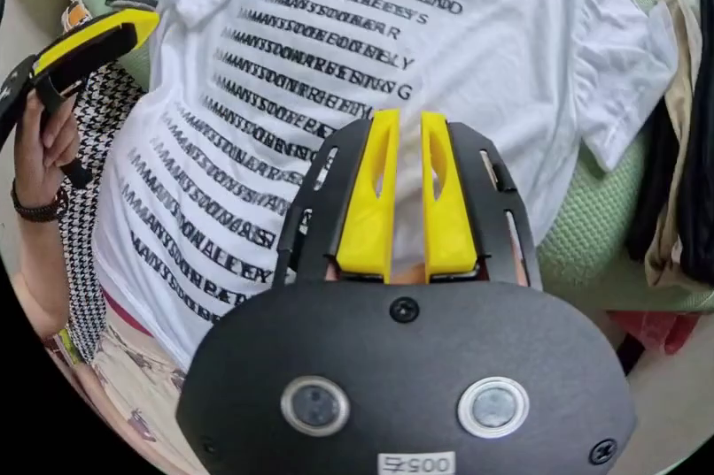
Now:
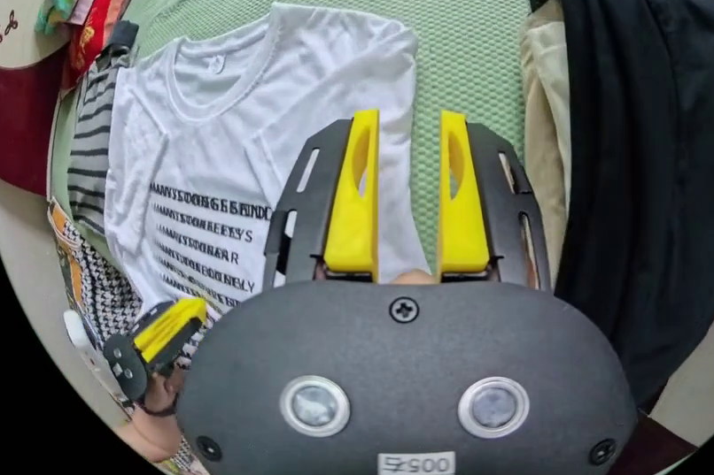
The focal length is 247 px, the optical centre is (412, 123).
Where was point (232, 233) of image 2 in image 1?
[399, 12]
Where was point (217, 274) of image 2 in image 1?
[352, 47]
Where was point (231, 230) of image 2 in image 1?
[399, 8]
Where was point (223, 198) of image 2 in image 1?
out of view
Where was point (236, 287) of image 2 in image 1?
[379, 64]
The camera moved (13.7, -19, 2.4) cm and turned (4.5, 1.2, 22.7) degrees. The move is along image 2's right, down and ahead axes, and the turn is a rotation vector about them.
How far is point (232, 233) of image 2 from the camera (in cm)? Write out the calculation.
Match in image 1: (399, 12)
Lens distortion: too large to triangulate
Depth by eye ≈ 20.4 cm
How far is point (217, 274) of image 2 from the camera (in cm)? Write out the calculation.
Match in image 1: (352, 47)
Lens distortion: too large to triangulate
Depth by eye ≈ 19.0 cm
